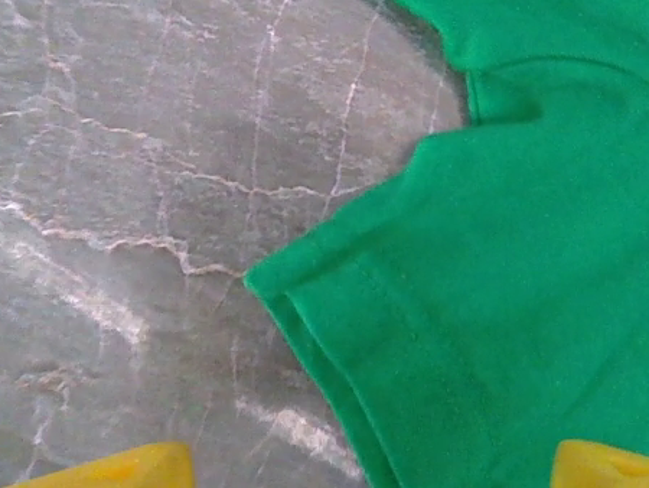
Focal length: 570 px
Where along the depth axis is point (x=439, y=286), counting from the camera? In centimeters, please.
That's 12.6 centimeters.
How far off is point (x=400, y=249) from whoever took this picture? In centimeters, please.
Estimated at 12.5 centimeters.
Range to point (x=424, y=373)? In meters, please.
0.129 meters from the camera.
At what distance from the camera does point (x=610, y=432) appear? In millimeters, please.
About 134 millimeters.
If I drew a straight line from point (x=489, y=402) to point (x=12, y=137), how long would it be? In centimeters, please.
Straight line: 11.9 centimeters.
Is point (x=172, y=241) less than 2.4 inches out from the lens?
no
